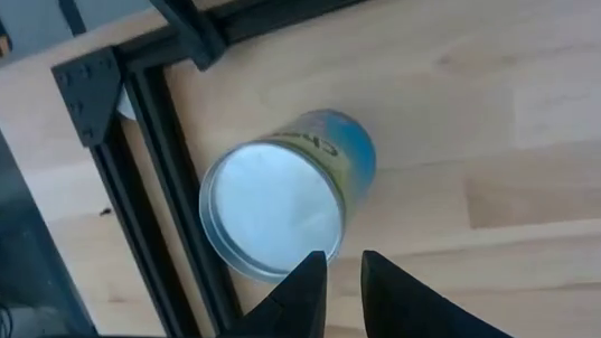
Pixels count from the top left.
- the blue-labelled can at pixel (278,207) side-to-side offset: Left by 2cm
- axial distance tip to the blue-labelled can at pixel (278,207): 5cm
